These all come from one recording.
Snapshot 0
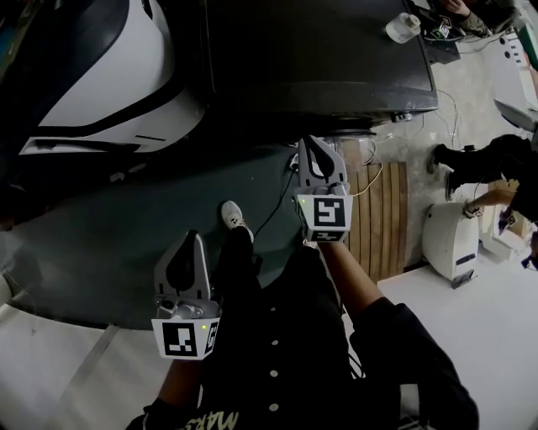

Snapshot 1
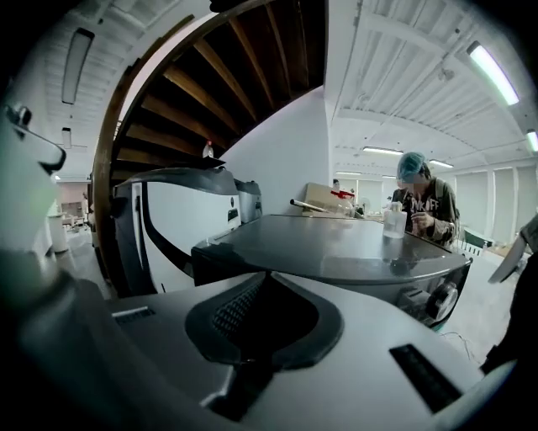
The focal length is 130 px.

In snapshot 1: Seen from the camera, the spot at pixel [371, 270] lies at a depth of 0.14 m.
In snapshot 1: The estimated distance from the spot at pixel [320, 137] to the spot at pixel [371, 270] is 1.71 m.
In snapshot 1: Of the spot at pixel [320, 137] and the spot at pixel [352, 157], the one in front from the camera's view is the spot at pixel [320, 137].
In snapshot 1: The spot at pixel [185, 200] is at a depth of 0.40 m.
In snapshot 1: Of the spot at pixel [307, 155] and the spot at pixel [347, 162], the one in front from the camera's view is the spot at pixel [307, 155].
